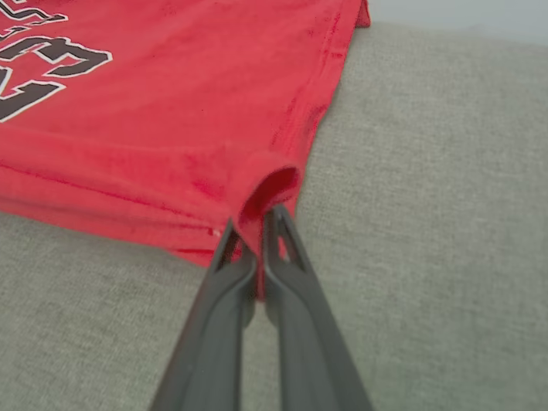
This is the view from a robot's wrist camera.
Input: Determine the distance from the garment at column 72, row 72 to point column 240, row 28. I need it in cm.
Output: 11.5 cm
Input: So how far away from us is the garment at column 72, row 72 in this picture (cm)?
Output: 22.8 cm
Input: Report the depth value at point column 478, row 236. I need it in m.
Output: 0.177 m
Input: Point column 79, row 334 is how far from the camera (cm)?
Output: 15.3 cm
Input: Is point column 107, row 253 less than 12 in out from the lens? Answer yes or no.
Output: Yes
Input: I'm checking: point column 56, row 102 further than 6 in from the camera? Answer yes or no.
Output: Yes
